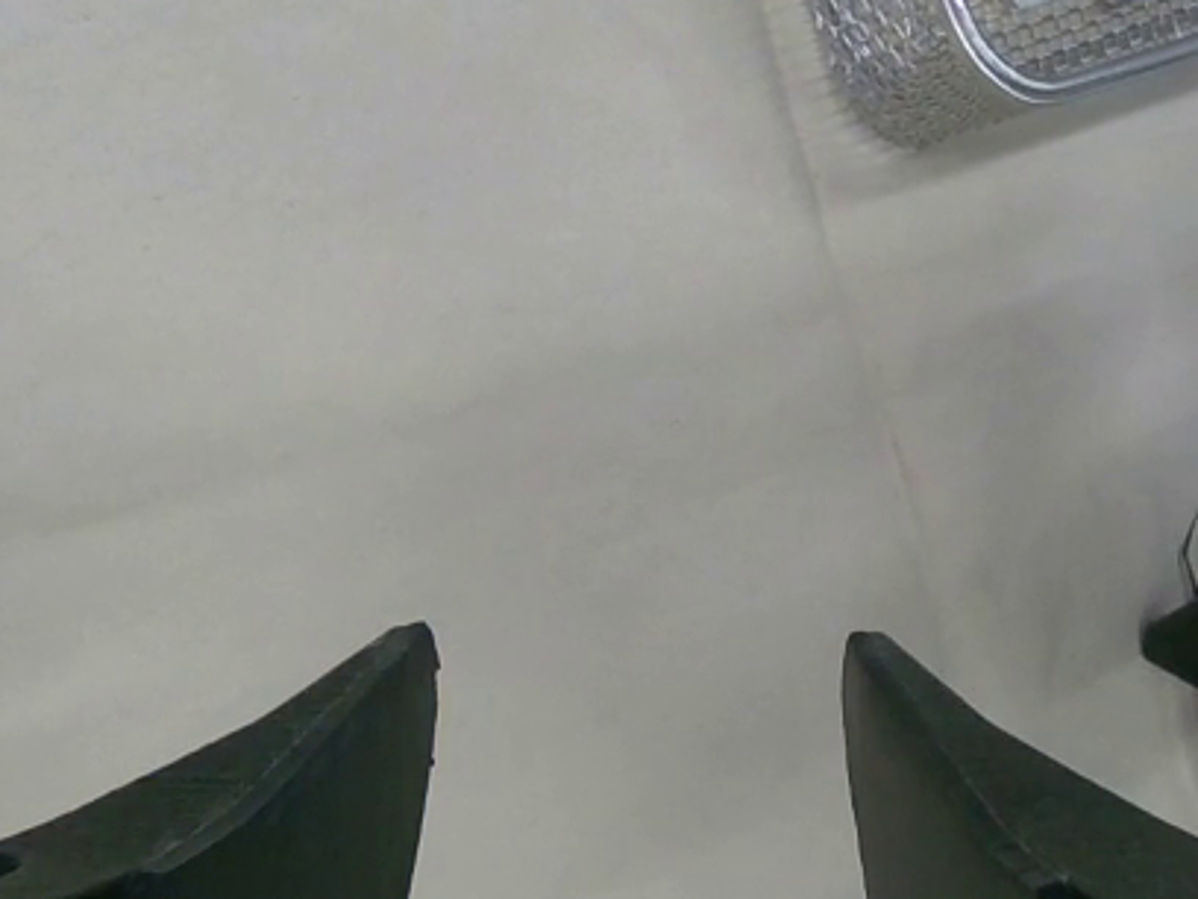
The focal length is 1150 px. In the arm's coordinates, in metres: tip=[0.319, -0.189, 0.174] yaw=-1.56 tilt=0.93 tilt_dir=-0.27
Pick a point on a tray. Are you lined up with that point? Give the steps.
Tray: pixel (917, 27)
Spot straight below the gripper: (452, 587)
Offset right in the picture: about 0.101 m
Offset up in the picture: about 0.135 m
Picture right, in the arm's axes = (cos(yaw), sin(yaw)) = (cos(-1.56), sin(-1.56)) = (0.011, -1.000)
Picture up, in the arm's axes = (-sin(yaw), cos(yaw)) = (1.000, 0.011)
Move = offset right * picture right + offset up * picture up = 0.101 * (0.011, -1.000) + 0.135 * (1.000, 0.011) = (0.136, -0.100) m
New position = tip + move = (0.319, -0.189) + (0.136, -0.100) = (0.455, -0.289) m
Distance to move = sqrt(0.136^2 + (-0.100)^2) = 0.169 m
Lined up (within 0.02 m)? 0.169 >= 0.02, so no
